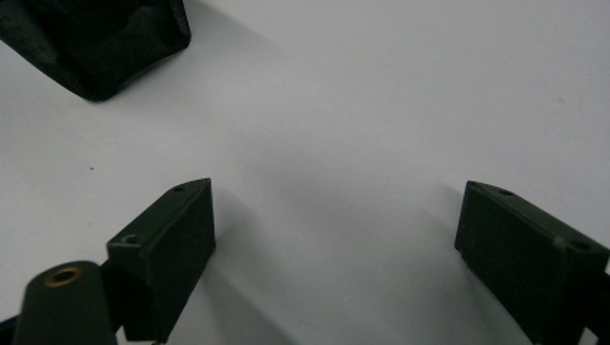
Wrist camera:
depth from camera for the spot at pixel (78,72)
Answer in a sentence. The spot at pixel (78,72) sits 4.6in from the camera.
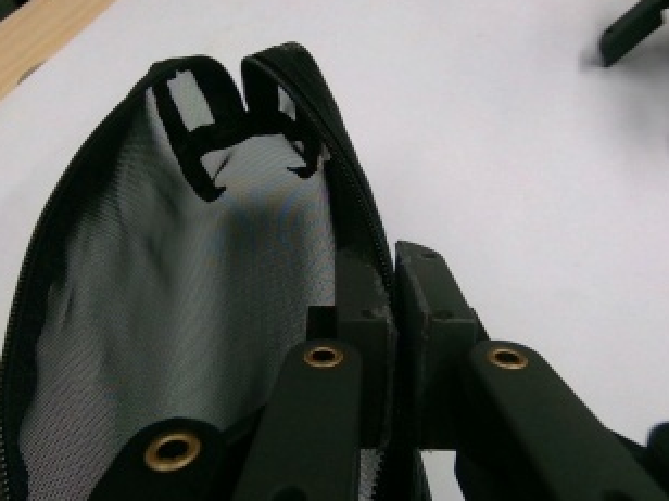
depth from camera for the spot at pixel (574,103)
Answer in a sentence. The spot at pixel (574,103) sits 10.9in from the camera.
